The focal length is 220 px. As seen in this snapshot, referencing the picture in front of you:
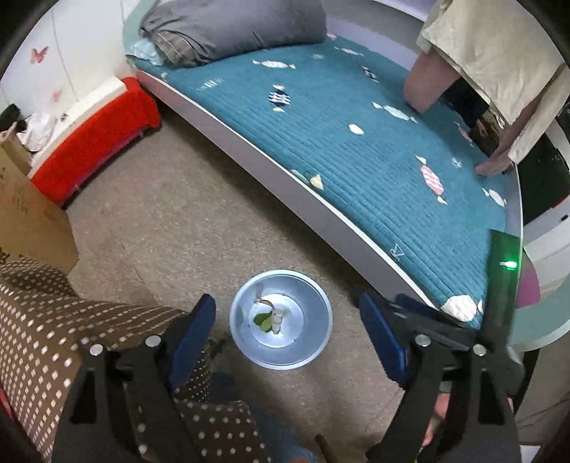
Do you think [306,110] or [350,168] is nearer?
[350,168]

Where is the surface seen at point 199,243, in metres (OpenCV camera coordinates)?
(-0.344, 0.024, 0.814)

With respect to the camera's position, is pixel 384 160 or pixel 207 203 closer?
pixel 384 160

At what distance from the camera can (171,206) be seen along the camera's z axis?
859mm

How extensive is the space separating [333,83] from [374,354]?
1.047m

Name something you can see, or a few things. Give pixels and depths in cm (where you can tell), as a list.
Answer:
- green leaves (262,320): 68.6 cm
- floor (171,221): 83.3 cm
- dotted cloth (46,320)

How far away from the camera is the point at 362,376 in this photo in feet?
2.280

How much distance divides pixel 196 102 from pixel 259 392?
101.2 centimetres

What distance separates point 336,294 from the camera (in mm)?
800

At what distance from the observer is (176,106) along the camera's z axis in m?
0.693

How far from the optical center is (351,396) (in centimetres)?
66.1

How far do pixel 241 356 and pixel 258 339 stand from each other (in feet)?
0.345

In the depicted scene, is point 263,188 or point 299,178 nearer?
point 299,178

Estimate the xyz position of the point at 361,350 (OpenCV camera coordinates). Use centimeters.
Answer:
(28.7, 43.7, 73.2)

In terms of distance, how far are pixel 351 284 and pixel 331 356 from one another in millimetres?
294

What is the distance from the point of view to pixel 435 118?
66.6 cm

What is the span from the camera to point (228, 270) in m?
0.789

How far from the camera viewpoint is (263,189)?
0.930 m
